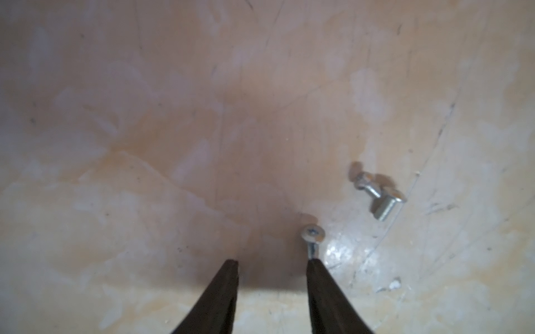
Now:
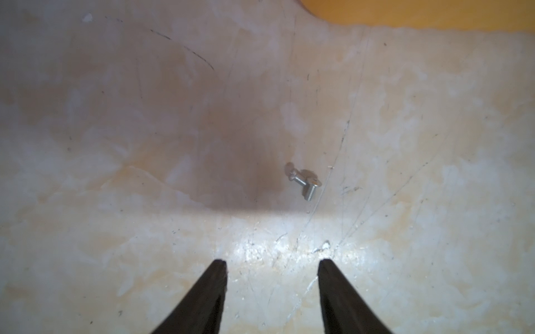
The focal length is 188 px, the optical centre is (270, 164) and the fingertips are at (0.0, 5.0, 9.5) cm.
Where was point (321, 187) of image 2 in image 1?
[401, 202]
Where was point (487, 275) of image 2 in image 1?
out of view
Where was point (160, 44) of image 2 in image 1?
out of view
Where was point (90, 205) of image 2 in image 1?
[64, 203]
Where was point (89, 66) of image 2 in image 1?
out of view
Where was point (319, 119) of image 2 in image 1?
[408, 98]
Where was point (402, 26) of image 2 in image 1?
out of view
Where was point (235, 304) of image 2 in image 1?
out of view
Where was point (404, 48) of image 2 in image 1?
out of view
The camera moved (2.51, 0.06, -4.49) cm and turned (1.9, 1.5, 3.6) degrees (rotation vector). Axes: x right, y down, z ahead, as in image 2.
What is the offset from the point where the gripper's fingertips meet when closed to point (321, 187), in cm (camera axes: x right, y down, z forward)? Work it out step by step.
In image 1: (401, 202)
Lens distortion: small
Without the rotation = (401, 202) rotated by (-1.9, -1.5, -3.6) degrees = (397, 200)
Shift in x = 397 − 321 = 76 px
Pixels from centre = 397 − 270 = 127 px
Depth = (focal length × move right − pixels from centre × move ahead) ÷ shift = (188 × 2.51 − 127 × (-4.49)) ÷ 76 = (471.88 − (-570.23)) ÷ 76 = 1042.11 ÷ 76 = 13.7 cm
Right of the camera = (x − centre x) × depth ÷ focal length = (321 − 270) × 13.7 ÷ 188 = 3.7 cm
Down from the camera = (y − centre y) × depth ÷ focal length = (187 − 164) × 13.7 ÷ 188 = 1.7 cm
Offset = (right, down, depth) − fingertips = (3.7, 1.7, 13.7) − (0.0, 5.0, 9.5) = (3.7, -3.3, 4.2) cm
Between the fingers? no
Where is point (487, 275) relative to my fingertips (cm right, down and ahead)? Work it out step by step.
In image 1: out of view, so can't triangulate
Estimated depth ≈ 15.3 cm
Right of the camera ≈ 17.7 cm
Down from the camera ≈ 8.5 cm
Offset = (right, down, depth) − fingertips = (17.7, 8.5, 15.3) − (0.0, 5.0, 9.5) = (17.7, 3.5, 5.8) cm
Between the fingers? no
